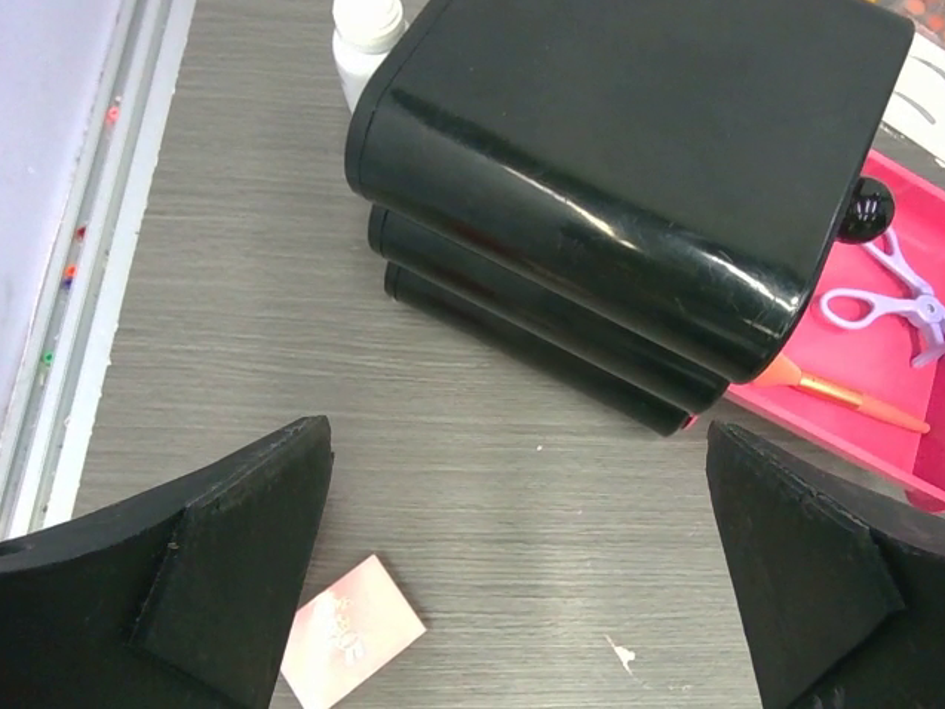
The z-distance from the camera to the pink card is 34.8 centimeters.
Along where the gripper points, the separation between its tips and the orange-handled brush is 12.2 centimeters.
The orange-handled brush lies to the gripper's right.
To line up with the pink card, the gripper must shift left.
